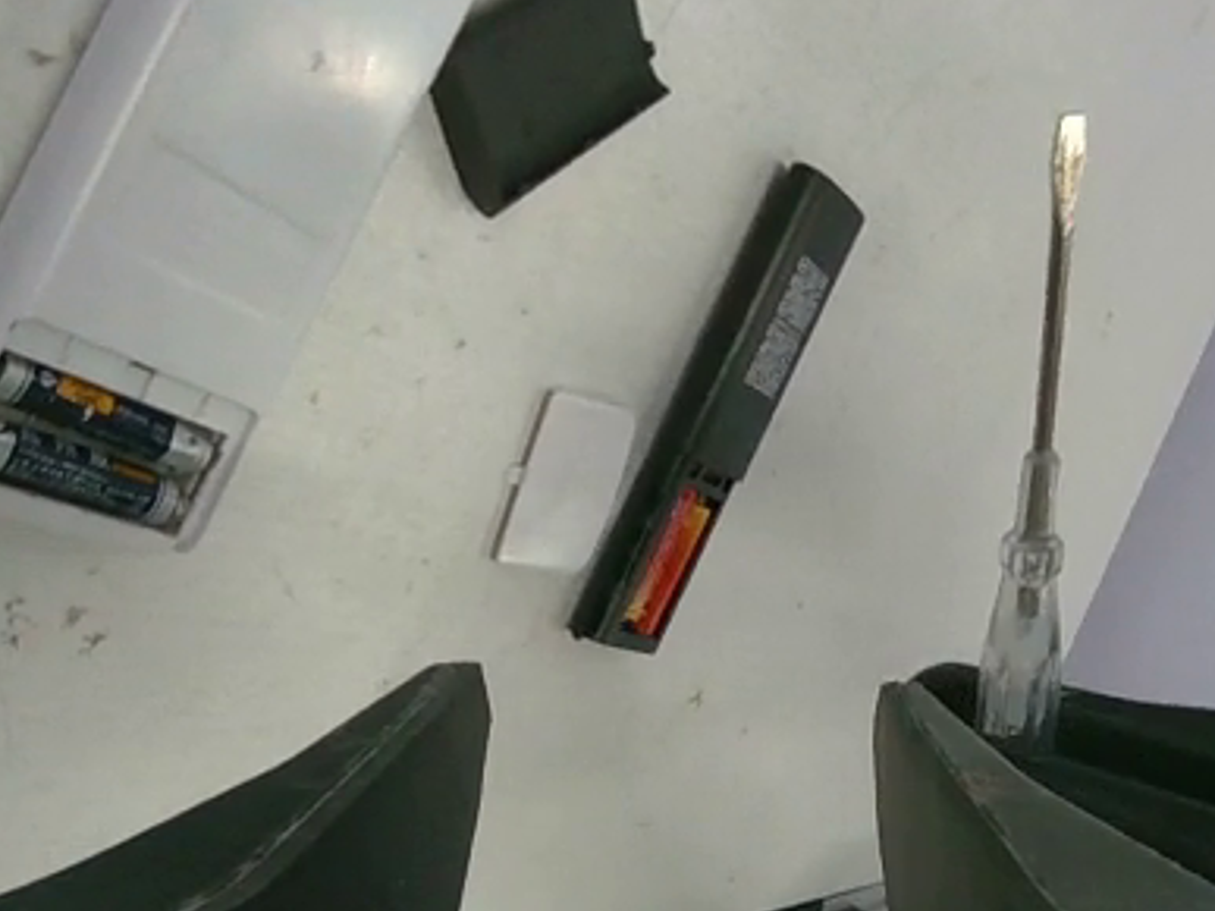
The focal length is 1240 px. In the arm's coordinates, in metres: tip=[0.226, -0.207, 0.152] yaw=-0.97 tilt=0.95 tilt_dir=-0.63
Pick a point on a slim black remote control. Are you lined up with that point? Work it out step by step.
Slim black remote control: at (729, 391)
Spot straight below the gripper: (122, 407)
Error right in the picture: about 0.166 m
Error up in the picture: about -0.063 m
Picture right, in the arm's axes = (cos(yaw), sin(yaw)) = (cos(-0.97), sin(-0.97)) = (0.565, -0.825)
Picture up, in the arm's axes = (-sin(yaw), cos(yaw)) = (0.825, 0.565)
Move = error right * picture right + error up * picture up = 0.166 * (0.565, -0.825) + (-0.063) * (0.825, 0.565) = (0.042, -0.173) m
Target = tip + move = (0.226, -0.207) + (0.042, -0.173) = (0.268, -0.380) m
Length of the move = sqrt(0.042^2 + (-0.173)^2) = 0.178 m
Lined up (within 0.02 m)? 0.178 >= 0.02, so no
